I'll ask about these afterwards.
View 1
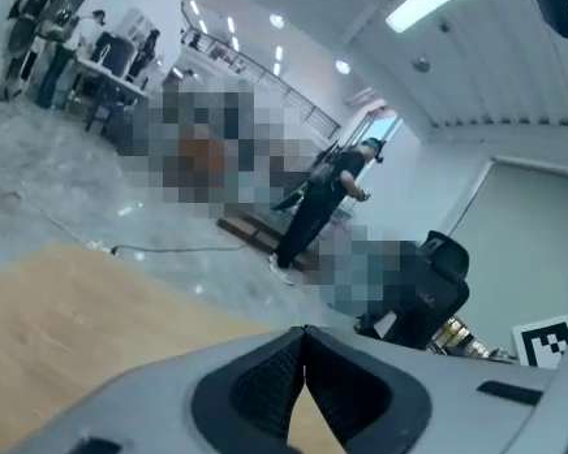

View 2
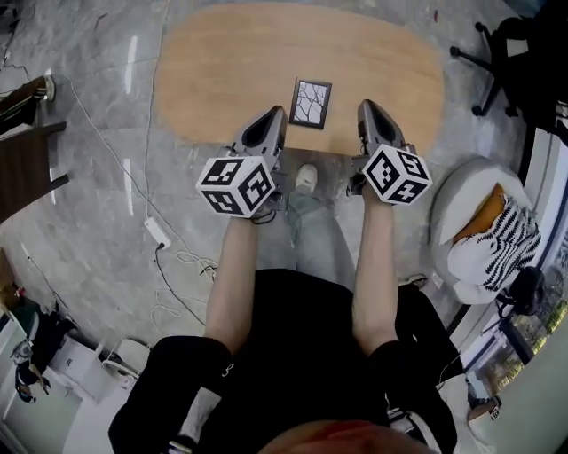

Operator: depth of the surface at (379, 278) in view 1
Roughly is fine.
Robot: Approx. 1.8 m
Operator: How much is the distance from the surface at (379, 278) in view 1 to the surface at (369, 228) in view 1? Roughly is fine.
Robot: Approx. 1.2 m
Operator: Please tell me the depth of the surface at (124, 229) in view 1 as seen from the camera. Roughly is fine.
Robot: Approx. 1.1 m
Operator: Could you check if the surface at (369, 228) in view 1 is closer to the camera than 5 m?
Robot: Yes
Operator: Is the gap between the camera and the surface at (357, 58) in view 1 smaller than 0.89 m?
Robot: No
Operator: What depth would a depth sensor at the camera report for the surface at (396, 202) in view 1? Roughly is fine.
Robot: Approx. 2.6 m
